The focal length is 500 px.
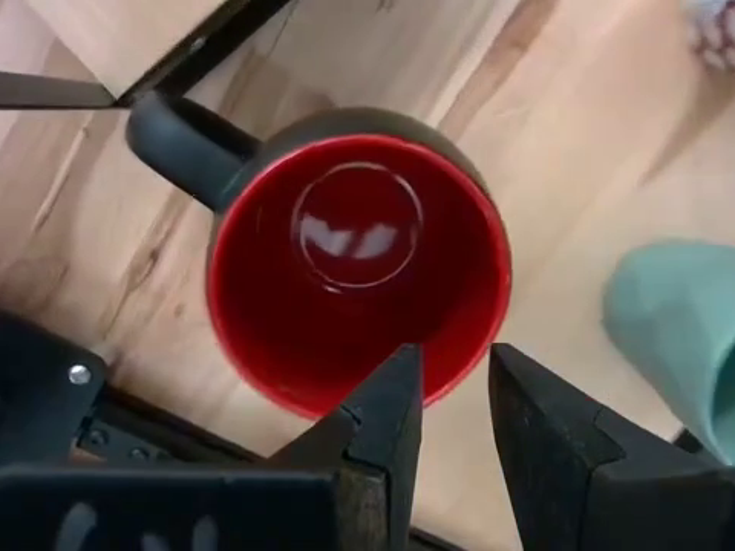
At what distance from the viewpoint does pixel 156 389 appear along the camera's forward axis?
0.882 ft

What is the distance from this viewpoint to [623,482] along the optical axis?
50 millimetres

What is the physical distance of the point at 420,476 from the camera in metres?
0.29

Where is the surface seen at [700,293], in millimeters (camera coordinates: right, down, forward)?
(136, 7, 188)

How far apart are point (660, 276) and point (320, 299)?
0.16 metres

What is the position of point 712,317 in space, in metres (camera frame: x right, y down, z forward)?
(0.129, 0.016, 0.173)

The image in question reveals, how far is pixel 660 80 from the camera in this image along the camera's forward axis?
22.9 cm

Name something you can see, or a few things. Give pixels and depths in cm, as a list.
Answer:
- dark handle (175, 138): 14.6 cm
- dark red mug (360, 268): 23.0 cm

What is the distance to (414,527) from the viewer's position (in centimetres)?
29.9

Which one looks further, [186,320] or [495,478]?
[495,478]

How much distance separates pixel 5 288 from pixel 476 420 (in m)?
0.25

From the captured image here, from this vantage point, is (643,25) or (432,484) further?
(432,484)

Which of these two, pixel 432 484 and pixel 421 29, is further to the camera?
pixel 432 484

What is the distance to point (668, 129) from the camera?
23.5 cm

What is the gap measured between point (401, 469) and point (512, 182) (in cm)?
20.4

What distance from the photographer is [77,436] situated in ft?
0.82

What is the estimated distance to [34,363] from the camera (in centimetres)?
23.8

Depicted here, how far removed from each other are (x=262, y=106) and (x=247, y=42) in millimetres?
27
